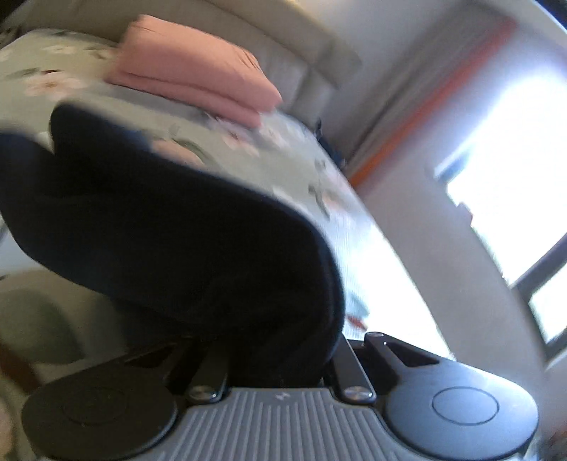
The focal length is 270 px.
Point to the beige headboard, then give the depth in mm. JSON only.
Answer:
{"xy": [284, 35], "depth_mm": 1081}

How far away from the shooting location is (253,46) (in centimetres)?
106.0

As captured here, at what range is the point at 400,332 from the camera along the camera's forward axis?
0.645 meters

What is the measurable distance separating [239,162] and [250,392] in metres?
0.682

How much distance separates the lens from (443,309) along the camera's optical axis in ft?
4.832

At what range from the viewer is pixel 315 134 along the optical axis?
5.355ft

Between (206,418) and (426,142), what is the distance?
2036 mm

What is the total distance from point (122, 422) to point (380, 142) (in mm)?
2012

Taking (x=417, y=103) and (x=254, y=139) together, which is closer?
(x=254, y=139)

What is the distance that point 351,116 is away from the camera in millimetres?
1876

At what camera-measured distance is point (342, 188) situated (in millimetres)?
1142

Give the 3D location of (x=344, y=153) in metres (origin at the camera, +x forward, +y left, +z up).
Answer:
(1.974, -0.511, 0.767)

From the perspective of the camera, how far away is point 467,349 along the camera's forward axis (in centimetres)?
131.6

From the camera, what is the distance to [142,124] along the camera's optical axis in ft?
1.664

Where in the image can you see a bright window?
(514, 170)

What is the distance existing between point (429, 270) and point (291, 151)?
3.997ft

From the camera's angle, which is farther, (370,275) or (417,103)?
(417,103)

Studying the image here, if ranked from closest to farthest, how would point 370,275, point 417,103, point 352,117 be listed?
point 370,275 < point 417,103 < point 352,117

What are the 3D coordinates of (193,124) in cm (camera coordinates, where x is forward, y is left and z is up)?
(66.0, 24.6, 35.3)

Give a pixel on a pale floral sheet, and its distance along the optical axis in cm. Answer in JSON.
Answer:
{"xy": [276, 159], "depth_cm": 86.4}
